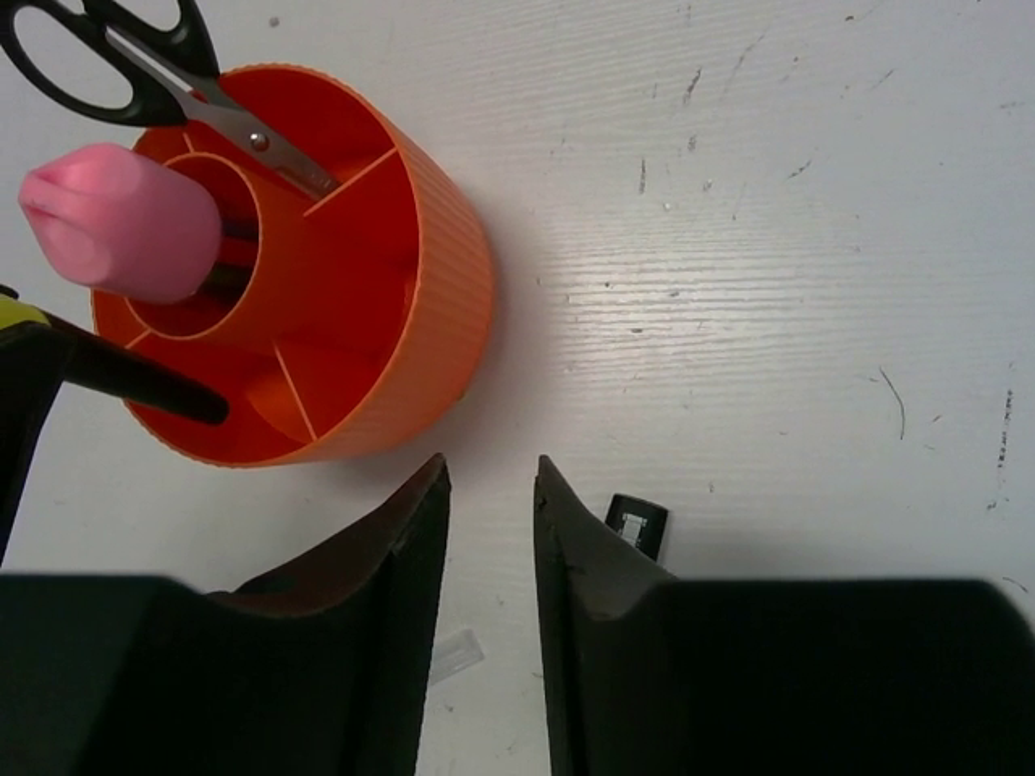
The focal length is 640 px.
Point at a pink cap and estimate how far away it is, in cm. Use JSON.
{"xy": [123, 225], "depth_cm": 17.0}
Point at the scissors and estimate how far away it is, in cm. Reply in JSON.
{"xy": [159, 104], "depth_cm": 23.0}
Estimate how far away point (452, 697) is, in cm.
29.7
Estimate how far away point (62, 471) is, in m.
0.38
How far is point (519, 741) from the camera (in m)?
0.29
